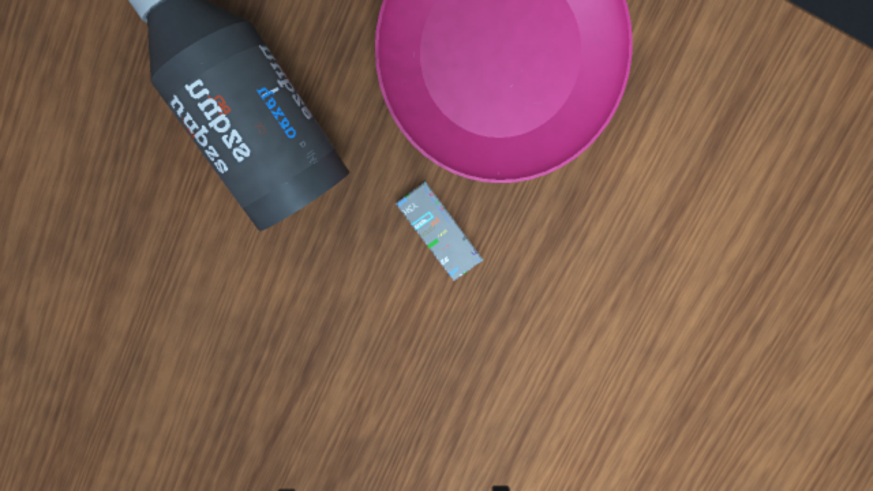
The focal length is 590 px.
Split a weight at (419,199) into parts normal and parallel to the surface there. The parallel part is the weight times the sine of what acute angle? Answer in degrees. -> 1
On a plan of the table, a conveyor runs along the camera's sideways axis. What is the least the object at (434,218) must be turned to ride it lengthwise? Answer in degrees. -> 54
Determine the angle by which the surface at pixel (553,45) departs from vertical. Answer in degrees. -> 90
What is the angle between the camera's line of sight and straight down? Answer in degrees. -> 15
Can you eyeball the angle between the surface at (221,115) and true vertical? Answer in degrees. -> 82
